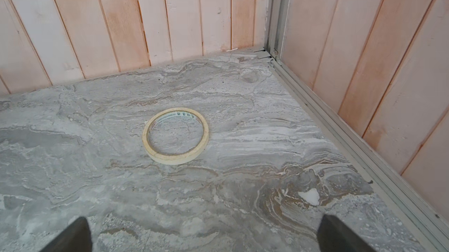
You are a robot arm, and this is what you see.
1. How far must I push the gripper forward so the fingertips line up with the tape roll near column 168, row 159 in inches? Digits only.
6.8
2. Estimate how far the tape roll near column 168, row 159 sits to the left or right of the gripper tips. Report lengths in inches.
2.0 left
